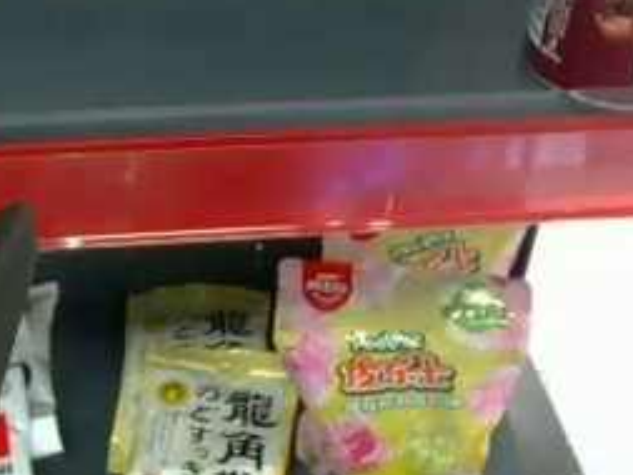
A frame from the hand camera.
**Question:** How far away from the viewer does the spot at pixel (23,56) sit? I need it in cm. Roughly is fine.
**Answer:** around 34 cm

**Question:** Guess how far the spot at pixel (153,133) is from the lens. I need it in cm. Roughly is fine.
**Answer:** around 30 cm

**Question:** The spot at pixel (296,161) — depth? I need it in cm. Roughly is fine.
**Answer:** around 31 cm

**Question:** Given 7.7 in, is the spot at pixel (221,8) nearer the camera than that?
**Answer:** nope

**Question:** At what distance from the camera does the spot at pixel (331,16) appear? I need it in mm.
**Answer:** around 365 mm

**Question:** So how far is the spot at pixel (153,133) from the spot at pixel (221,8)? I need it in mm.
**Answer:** around 94 mm

